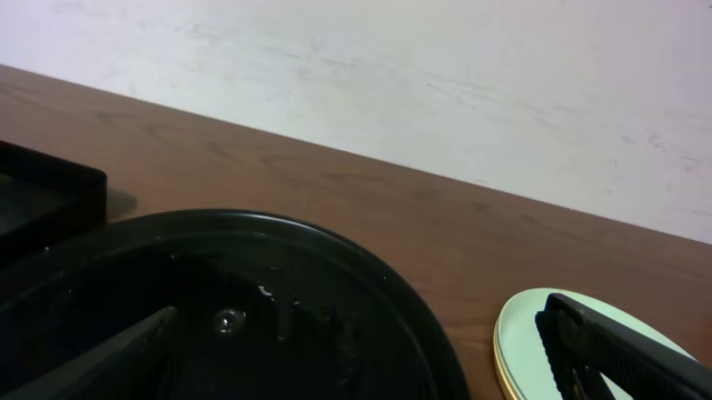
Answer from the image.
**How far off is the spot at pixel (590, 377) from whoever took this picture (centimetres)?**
Roughly 8.1 cm

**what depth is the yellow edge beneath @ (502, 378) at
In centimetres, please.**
Roughly 27.6 cm

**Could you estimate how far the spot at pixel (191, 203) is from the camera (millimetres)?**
Roughly 413 mm

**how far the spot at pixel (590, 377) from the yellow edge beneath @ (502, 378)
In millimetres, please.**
Roughly 226 mm

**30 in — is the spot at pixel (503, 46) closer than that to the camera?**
Yes

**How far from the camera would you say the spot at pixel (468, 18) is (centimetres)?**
Roughly 49.3 cm

